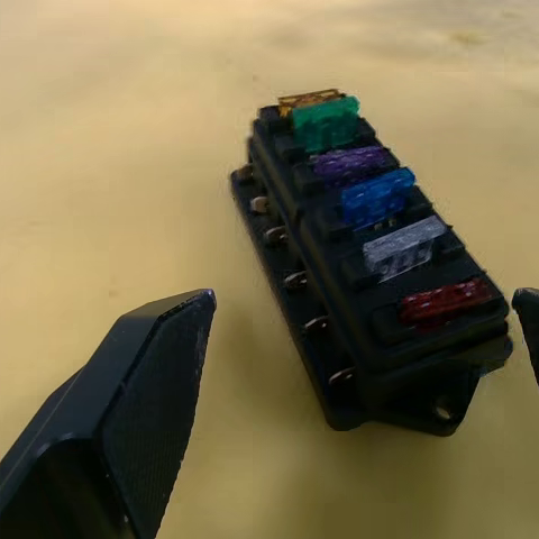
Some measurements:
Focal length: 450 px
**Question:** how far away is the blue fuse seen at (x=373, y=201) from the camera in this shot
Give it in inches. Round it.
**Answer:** 5 in

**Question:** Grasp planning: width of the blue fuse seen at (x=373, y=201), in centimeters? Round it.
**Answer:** 1 cm

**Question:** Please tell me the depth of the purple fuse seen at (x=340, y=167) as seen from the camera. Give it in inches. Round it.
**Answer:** 5 in

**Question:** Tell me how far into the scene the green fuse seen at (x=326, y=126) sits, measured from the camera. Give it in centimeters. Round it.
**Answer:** 14 cm

